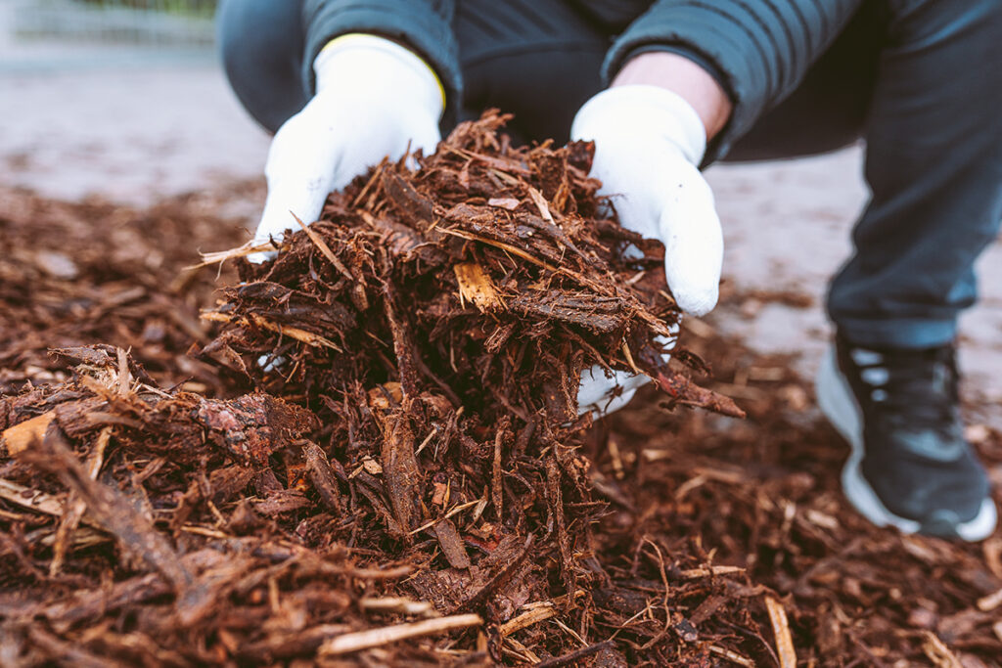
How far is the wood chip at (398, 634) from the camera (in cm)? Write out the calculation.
Opposite edges: (317, 649), (476, 615)
Real size ≈ 8.7 cm
Apparent size = √((476 − 317)² + (649 − 615)²) = 163 px
Focal length ≈ 1040 px
Depth = focal length × real size / apparent size = 1040 × 8.7 / 163 = 55.5 cm
